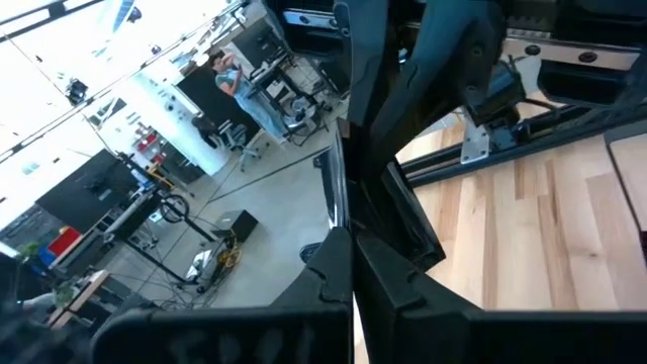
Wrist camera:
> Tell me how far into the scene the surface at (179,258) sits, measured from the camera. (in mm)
Approx. 3630 millimeters
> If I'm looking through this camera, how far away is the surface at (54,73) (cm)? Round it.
Approx. 367 centimeters
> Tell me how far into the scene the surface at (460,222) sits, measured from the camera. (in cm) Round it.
Approx. 52 centimeters
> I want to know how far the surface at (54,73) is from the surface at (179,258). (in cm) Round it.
Approx. 254 centimeters
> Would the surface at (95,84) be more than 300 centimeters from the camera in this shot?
Yes
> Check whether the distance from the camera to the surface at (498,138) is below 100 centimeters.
Yes
